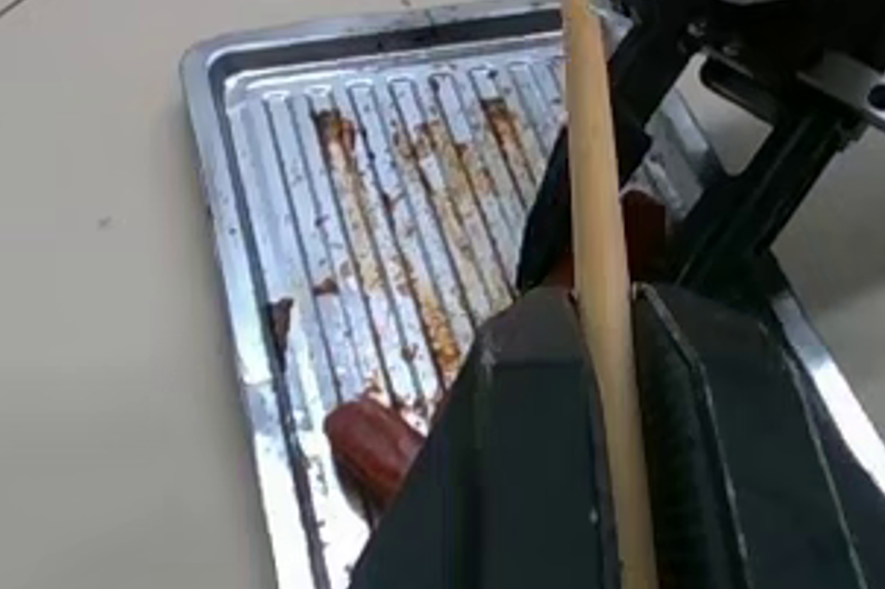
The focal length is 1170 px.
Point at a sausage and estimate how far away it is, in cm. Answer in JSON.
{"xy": [379, 443], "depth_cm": 25.0}
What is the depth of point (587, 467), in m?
0.069
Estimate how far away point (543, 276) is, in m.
0.286
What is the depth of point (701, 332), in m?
0.082
